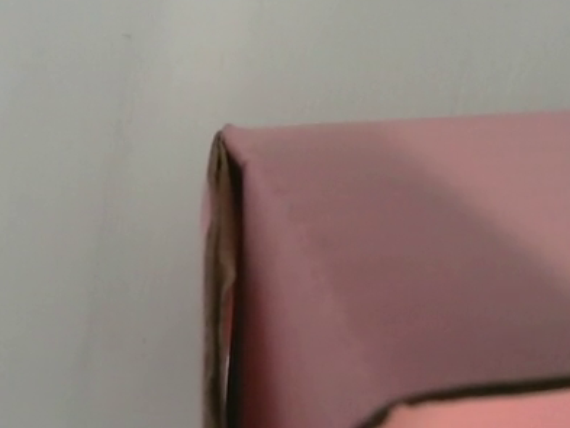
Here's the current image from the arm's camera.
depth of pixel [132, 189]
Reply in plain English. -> Pixel [132, 189] sits 260 millimetres from the camera.
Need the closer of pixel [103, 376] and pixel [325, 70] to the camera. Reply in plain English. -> Out of pixel [103, 376] and pixel [325, 70], closest to the camera is pixel [325, 70].
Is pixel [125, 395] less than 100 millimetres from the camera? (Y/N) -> N
